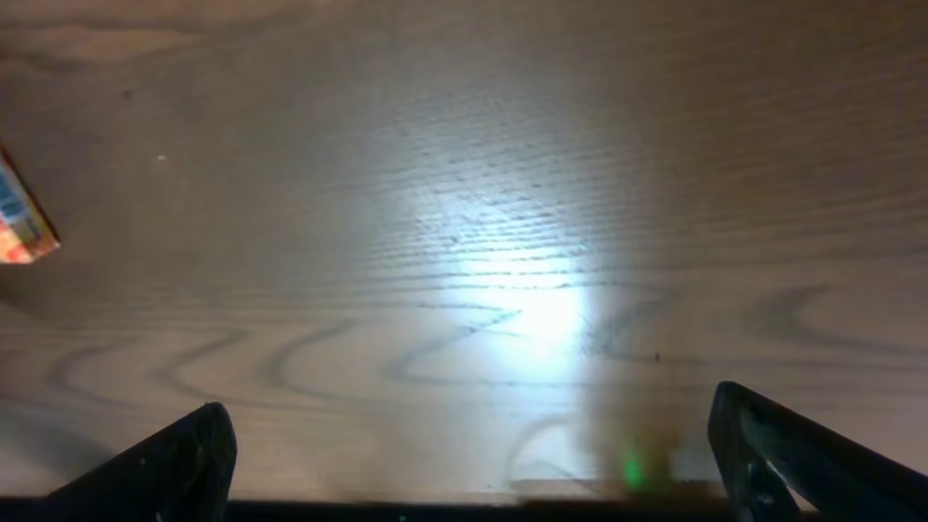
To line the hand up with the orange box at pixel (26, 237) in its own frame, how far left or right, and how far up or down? 271mm left, 37mm down
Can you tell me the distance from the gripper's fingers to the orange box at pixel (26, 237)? 336mm
